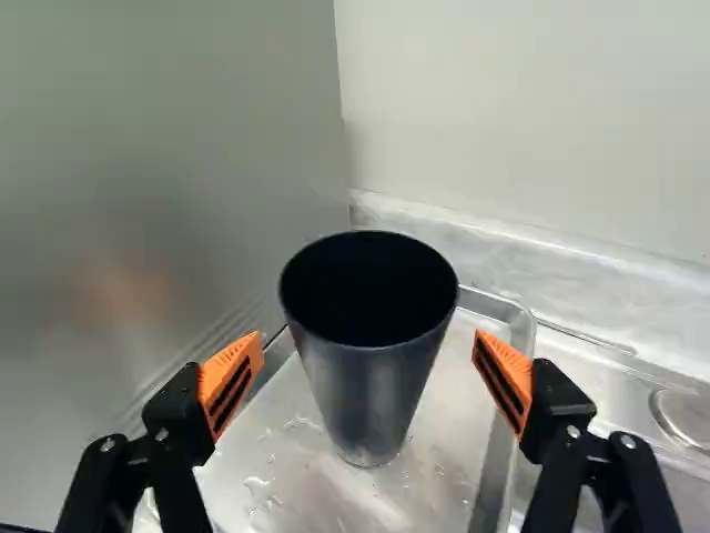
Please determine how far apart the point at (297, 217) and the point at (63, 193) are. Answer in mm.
About 159 mm.
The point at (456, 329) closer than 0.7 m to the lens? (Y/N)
Y
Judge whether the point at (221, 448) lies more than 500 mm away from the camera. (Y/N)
N
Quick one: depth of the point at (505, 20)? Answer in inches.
Roughly 8.5 in from the viewpoint.
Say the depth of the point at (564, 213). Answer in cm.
Maybe 28.1 cm.
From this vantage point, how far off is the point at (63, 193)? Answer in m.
Around 0.113 m.
